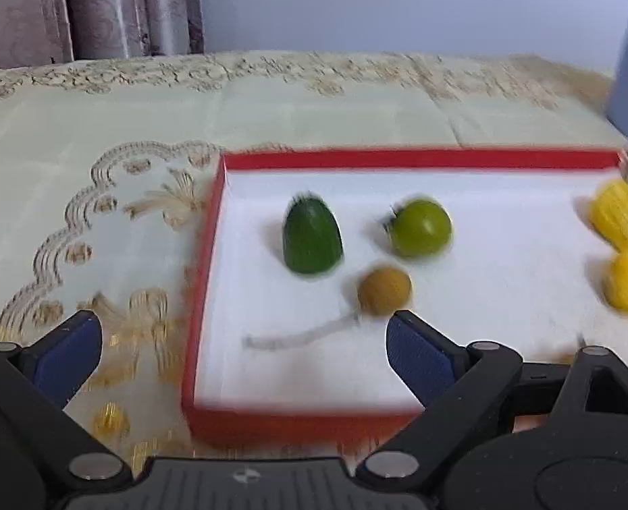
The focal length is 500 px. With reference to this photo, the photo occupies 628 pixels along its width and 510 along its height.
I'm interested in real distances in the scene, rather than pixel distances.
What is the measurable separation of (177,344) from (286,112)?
268 millimetres

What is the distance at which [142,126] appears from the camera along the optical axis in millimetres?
417

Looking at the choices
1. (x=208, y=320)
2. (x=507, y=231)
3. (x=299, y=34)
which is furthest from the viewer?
(x=299, y=34)

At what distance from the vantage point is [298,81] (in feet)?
1.615

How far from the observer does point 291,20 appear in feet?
3.836

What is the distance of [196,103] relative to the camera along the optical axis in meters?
0.450

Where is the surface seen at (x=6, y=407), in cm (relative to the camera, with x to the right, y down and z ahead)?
(-4.9, 2.7, 6.9)

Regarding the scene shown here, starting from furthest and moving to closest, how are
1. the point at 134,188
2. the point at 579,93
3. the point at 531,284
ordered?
1. the point at 579,93
2. the point at 134,188
3. the point at 531,284

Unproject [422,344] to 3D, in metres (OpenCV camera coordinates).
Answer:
(0.027, 0.022, 0.123)

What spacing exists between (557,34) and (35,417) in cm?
127.6

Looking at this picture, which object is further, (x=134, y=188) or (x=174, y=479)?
(x=134, y=188)

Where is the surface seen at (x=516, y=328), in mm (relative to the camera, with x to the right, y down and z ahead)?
(108, 41, 253)

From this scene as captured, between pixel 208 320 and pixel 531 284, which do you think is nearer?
pixel 208 320

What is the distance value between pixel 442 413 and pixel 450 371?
0.103 feet

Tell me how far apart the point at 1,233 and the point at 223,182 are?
0.158 m

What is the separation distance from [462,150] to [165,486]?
31.4 cm

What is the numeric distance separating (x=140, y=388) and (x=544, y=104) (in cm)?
48.3

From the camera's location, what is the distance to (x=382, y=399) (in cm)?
21.9

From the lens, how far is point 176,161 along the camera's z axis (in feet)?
1.221

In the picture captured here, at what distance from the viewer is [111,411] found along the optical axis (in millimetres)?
206

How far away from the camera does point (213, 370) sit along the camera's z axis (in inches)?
8.91

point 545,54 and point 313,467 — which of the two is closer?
point 313,467

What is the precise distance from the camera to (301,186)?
33.0 cm
